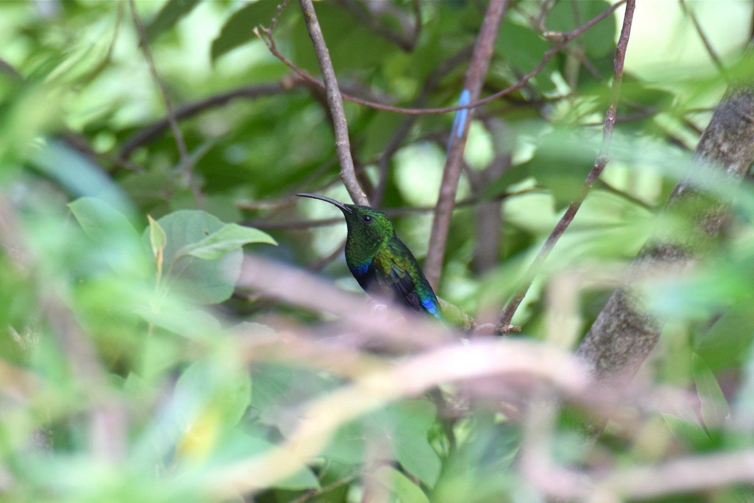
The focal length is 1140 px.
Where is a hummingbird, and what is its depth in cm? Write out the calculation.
Location: (382, 258)
Endpoints: (304, 192), (437, 317)
Span in the image = sqrt((437 - 304)^2 + (317 - 192)^2) = 183 px
Actual span ≈ 9.6 cm
Depth = focal length * actual span / span in the image = 1140 * 9.6 / 183 = 59.8 cm
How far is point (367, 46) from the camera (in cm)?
63.2
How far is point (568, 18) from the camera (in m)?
0.557
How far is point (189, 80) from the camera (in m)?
0.891
